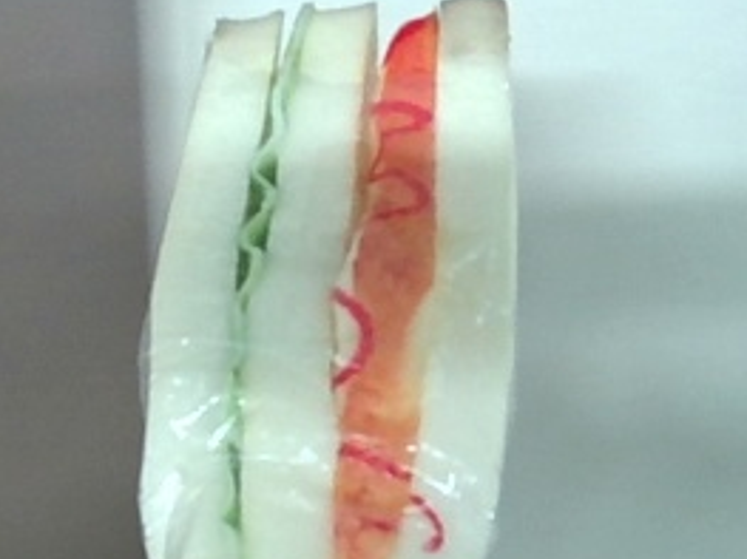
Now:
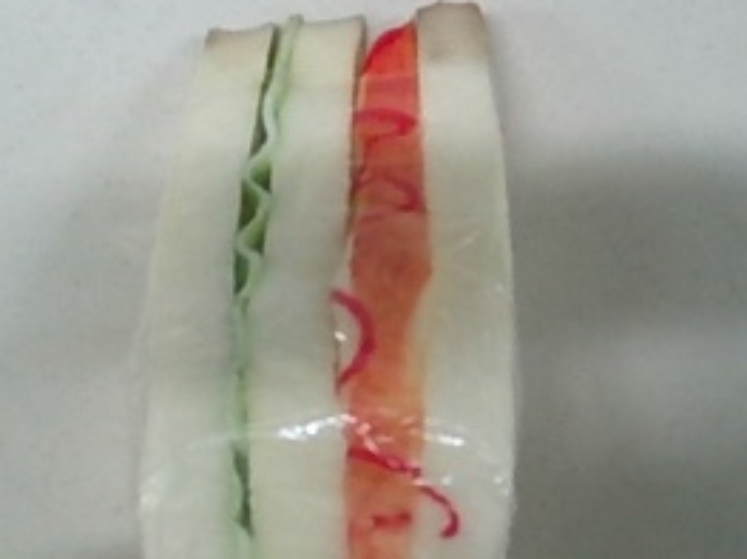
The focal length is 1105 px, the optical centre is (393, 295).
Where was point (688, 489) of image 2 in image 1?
out of view
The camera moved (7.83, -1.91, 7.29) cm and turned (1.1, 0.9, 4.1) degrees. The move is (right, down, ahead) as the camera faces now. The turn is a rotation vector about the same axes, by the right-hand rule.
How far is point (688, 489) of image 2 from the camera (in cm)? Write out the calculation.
Match in image 1: out of view, so can't triangulate
Estimated depth: about 20.4 cm
